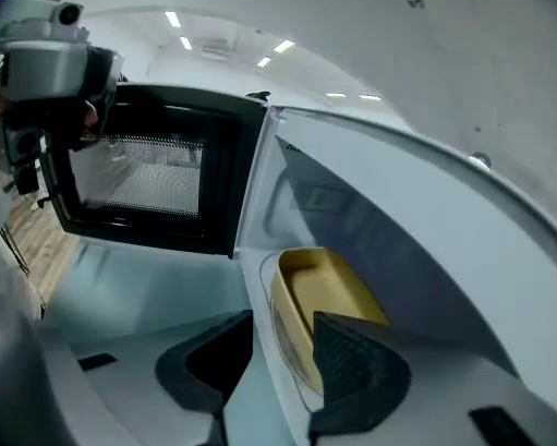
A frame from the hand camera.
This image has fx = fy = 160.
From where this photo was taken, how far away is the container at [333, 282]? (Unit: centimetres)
approx. 23.6 cm

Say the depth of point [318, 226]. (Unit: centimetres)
approx. 31.5 cm

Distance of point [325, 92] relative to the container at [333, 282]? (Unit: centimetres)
approx. 617.1 cm

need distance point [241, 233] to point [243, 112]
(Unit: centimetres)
approx. 17.2 cm

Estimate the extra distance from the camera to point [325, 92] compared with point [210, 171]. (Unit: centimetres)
approx. 421.2 cm

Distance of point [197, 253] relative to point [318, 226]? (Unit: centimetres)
approx. 23.1 cm

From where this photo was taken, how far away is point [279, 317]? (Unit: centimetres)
approx. 18.4 cm

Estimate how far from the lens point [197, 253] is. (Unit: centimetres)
approx. 27.4 cm

